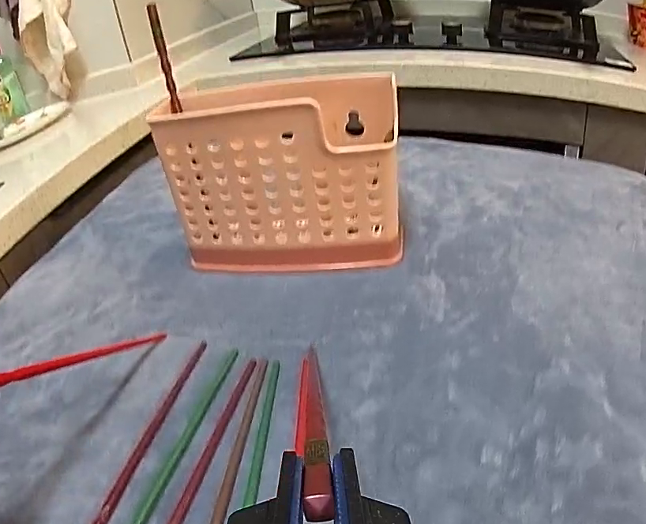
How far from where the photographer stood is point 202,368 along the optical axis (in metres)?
0.332

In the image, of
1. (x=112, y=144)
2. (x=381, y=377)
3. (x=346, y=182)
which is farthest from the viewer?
(x=112, y=144)

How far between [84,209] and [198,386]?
0.431 metres

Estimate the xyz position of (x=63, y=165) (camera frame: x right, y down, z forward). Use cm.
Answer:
(-34.6, -14.3, 58.9)

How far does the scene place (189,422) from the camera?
290 mm

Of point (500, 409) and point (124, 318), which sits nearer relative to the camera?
point (500, 409)

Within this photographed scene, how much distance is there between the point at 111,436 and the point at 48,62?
2.973ft

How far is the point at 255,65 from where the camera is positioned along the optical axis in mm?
852

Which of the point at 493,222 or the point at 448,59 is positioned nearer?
the point at 493,222

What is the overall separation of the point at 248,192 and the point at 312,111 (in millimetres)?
87

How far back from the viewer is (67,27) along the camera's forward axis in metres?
0.838

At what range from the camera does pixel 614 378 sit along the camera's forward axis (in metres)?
0.278

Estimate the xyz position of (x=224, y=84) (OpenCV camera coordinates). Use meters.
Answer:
(-0.175, -0.328, 0.841)

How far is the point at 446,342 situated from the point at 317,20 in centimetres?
91.2

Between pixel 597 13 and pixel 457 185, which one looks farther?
pixel 597 13

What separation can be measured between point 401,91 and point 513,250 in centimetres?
45.9

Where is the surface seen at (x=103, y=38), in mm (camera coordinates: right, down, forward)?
(-430, -469, 845)

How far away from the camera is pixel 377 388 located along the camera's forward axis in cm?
30.0

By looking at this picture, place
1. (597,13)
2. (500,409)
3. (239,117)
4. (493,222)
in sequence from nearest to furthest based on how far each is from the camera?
1. (500,409)
2. (239,117)
3. (493,222)
4. (597,13)

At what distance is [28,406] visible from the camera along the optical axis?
12.61 inches

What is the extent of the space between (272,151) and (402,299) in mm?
146

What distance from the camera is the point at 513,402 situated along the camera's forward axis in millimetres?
276

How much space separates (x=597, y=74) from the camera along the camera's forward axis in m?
0.654
